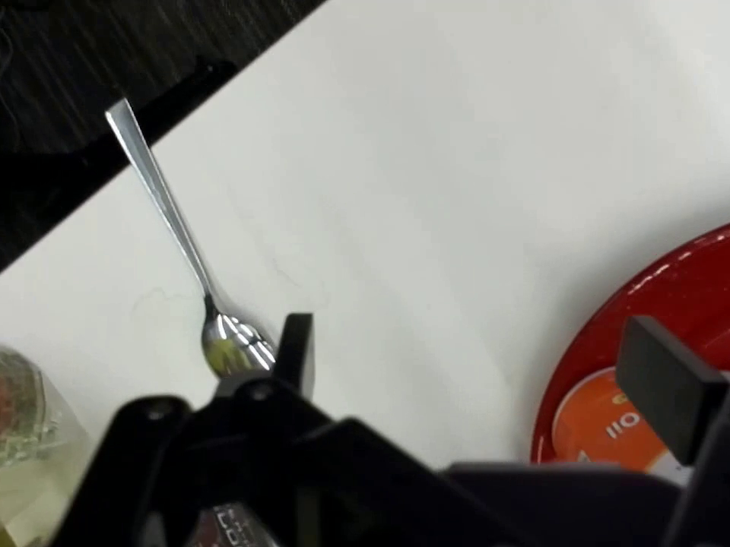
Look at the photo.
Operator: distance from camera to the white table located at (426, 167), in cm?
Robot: 28.0 cm
